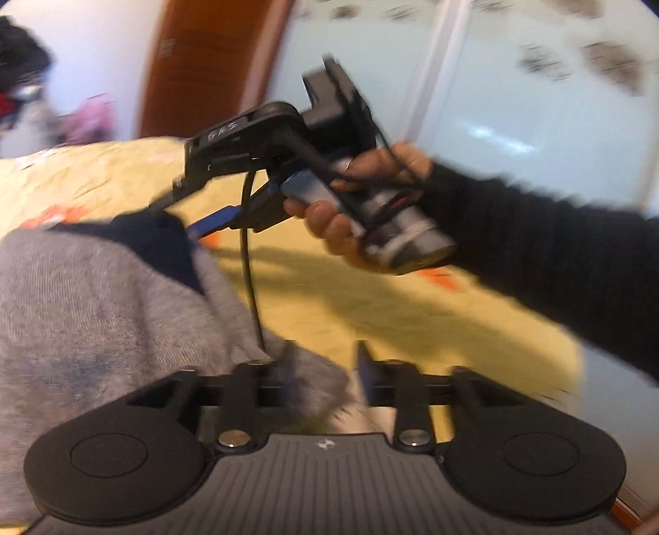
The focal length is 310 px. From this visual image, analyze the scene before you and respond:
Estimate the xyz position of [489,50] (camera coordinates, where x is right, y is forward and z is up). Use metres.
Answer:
(0.453, 0.591, 0.617)

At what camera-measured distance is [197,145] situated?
0.570 ft

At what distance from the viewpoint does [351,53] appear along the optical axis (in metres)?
0.90

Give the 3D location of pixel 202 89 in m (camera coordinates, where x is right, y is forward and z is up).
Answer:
(-0.945, 1.926, 1.427)

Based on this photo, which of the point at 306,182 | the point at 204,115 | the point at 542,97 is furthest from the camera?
the point at 204,115

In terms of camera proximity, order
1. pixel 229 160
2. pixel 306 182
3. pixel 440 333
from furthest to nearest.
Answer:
pixel 440 333 > pixel 306 182 > pixel 229 160

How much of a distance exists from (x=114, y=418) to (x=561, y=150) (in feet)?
2.90

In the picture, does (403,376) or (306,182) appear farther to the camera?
(306,182)

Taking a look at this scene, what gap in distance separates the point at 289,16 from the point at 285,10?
0.116 feet

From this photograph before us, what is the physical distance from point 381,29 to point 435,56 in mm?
244

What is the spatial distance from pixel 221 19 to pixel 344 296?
2.49m

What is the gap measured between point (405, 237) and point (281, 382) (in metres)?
0.11

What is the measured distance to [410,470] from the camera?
49 mm

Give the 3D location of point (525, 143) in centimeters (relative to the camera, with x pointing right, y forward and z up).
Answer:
(51.6, 61.8, 33.8)

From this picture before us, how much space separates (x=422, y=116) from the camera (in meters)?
0.78

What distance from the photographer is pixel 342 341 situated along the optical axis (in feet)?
0.83

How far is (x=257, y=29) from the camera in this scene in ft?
6.15

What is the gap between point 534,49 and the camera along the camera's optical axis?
0.50m

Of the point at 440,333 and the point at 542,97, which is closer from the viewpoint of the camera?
the point at 440,333

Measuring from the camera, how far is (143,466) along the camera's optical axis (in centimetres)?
4.4

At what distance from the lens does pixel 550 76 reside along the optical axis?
19.78 inches

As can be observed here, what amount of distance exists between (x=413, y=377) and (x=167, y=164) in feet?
1.92

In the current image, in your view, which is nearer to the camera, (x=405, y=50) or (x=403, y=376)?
(x=403, y=376)
